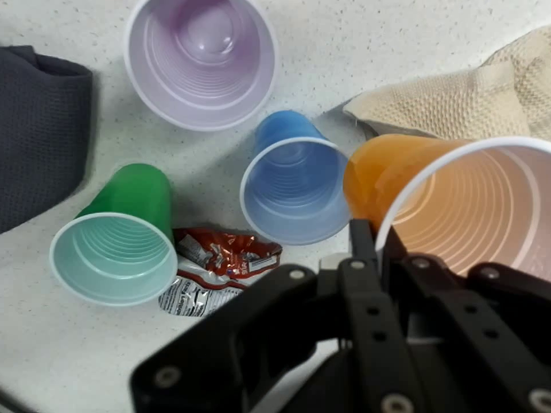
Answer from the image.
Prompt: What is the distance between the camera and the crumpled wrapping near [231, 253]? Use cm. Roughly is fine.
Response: 43 cm.

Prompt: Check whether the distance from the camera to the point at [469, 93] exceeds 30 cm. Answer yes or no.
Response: Yes.

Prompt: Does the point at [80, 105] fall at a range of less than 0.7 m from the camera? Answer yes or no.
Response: Yes.

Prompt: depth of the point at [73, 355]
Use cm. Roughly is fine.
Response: 55 cm.

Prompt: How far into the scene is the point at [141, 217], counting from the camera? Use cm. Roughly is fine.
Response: 31 cm.

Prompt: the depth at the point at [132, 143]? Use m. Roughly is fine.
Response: 0.40 m.

